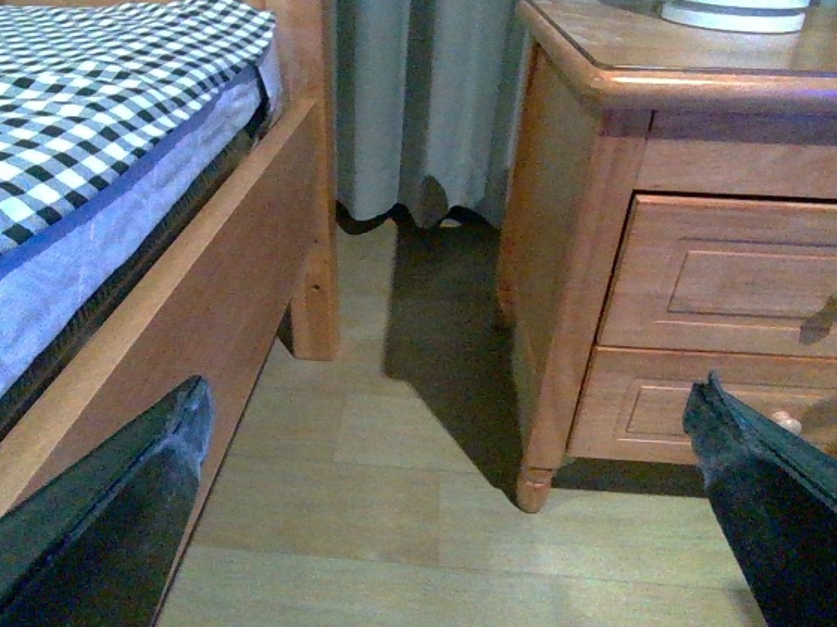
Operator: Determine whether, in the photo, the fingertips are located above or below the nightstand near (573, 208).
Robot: Below
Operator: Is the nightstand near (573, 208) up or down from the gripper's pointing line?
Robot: Down
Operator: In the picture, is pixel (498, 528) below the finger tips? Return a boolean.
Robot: True
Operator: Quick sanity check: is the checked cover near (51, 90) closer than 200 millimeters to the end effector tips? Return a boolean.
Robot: False
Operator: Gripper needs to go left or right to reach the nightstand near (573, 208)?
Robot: Right
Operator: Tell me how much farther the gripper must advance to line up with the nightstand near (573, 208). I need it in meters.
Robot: 0.363 meters
